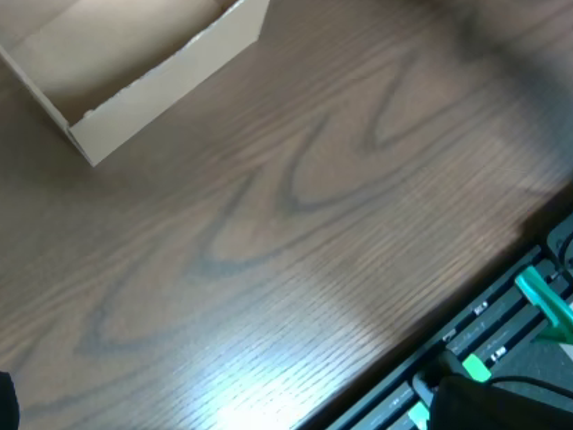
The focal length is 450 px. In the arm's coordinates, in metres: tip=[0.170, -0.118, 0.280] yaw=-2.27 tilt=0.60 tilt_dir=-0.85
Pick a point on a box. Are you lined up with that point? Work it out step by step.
Box: pixel (108, 51)
Going straight down, the gripper lands at: (185, 324)
Offset right in the picture ≈ -0.072 m
Offset up in the picture ≈ 0.241 m
Picture right, in the arm's axes = (cos(yaw), sin(yaw)) = (cos(-2.27), sin(-2.27)) = (-0.644, -0.765)
Picture up, in the arm's axes = (-sin(yaw), cos(yaw)) = (0.765, -0.644)
Move = offset right * picture right + offset up * picture up = -0.072 * (-0.644, -0.765) + 0.241 * (0.765, -0.644) = (0.231, -0.100) m
Target = tip + move = (0.170, -0.118) + (0.231, -0.100) = (0.401, -0.218) m
Length of the move = sqrt(0.231^2 + (-0.100)^2) = 0.252 m
Lined up (within 0.02 m)? 0.252 >= 0.02, so no
